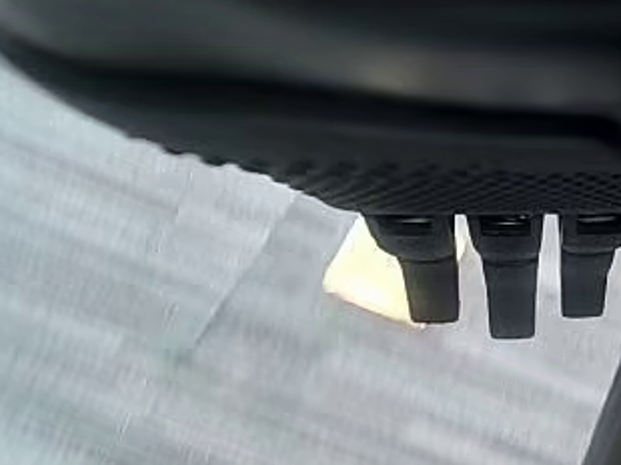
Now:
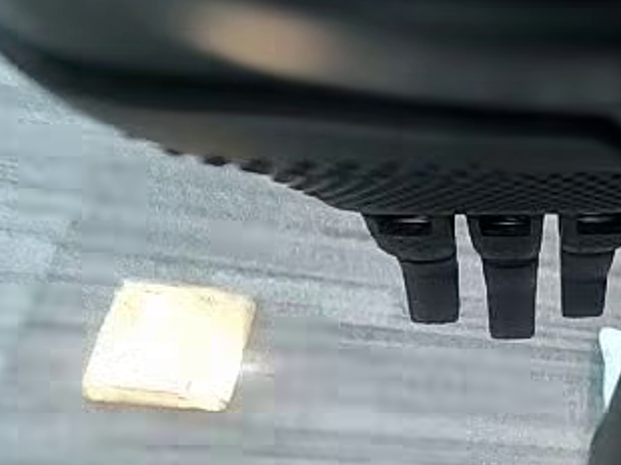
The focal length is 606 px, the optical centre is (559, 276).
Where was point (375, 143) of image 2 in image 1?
on the gripper
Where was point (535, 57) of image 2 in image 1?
on the gripper
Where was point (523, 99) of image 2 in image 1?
on the gripper
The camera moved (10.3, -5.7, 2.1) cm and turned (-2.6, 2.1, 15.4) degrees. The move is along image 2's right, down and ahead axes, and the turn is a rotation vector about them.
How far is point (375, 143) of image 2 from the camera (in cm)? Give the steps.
In image 1: it moves with the camera, so can't triangulate
Depth by eye ~ 7.1 cm
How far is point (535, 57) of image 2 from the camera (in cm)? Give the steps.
In image 1: it moves with the camera, so can't triangulate
Depth by eye ~ 6.2 cm
